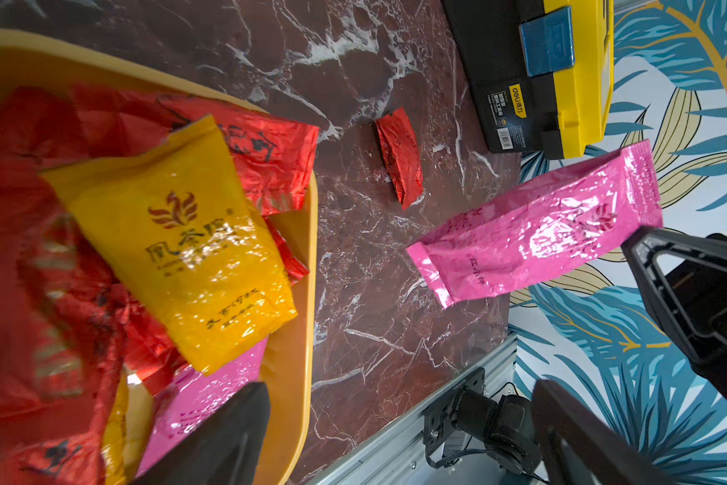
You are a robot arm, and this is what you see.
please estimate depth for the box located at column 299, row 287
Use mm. 199 mm
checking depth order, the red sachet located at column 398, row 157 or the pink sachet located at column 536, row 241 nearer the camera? The pink sachet
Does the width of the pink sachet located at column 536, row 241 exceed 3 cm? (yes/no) Yes
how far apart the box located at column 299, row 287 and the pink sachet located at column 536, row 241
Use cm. 15.7 cm
